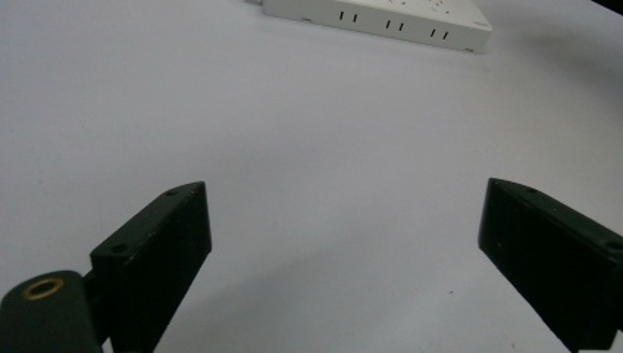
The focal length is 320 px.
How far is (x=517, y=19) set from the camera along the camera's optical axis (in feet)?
1.29

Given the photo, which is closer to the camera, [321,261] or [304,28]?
[321,261]

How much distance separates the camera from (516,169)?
0.701ft

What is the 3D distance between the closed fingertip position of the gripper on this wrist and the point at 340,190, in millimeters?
64

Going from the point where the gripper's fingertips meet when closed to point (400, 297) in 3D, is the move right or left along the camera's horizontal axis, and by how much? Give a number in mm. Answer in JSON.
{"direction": "right", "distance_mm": 31}

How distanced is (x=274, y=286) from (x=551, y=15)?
51.3 cm

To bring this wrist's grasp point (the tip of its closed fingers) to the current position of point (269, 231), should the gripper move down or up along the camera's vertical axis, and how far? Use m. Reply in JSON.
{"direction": "down", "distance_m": 0.019}

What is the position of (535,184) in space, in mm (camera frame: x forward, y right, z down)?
(207, 146, 5)

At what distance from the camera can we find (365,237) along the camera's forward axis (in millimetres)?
161

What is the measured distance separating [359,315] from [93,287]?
0.345 feet

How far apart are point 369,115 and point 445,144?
0.06m

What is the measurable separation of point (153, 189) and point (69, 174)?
41mm

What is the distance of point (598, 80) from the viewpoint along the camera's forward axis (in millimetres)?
322

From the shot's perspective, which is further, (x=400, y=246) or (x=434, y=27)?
(x=434, y=27)

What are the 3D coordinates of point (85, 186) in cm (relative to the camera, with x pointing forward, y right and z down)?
(15.4, -11.0, 0.4)

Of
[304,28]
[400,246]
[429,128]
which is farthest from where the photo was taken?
[304,28]

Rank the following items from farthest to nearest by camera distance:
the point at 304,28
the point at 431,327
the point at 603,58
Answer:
the point at 603,58
the point at 304,28
the point at 431,327

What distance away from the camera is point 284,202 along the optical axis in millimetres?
167

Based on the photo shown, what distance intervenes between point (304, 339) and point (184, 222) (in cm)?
7.7

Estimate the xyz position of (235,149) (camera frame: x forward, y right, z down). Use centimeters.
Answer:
(18.4, -4.4, -1.6)

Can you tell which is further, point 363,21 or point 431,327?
point 363,21

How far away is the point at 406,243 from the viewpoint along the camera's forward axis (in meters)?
0.16

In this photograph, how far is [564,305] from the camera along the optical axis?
2.71 inches

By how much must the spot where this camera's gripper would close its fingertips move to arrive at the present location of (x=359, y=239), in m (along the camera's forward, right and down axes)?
(0.047, 0.014, 0.024)

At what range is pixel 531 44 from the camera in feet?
1.15

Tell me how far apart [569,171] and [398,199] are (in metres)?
0.14

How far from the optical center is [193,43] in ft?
0.80
